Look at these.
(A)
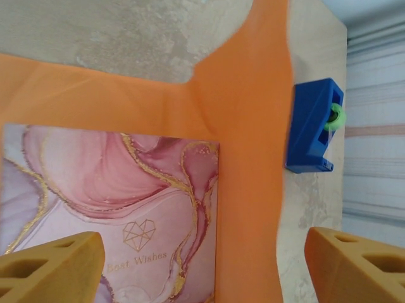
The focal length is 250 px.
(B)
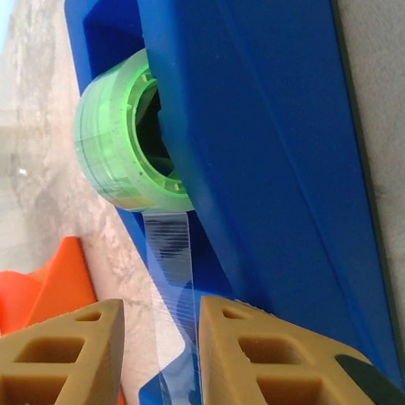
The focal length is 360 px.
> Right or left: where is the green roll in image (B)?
left
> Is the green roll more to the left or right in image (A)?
right
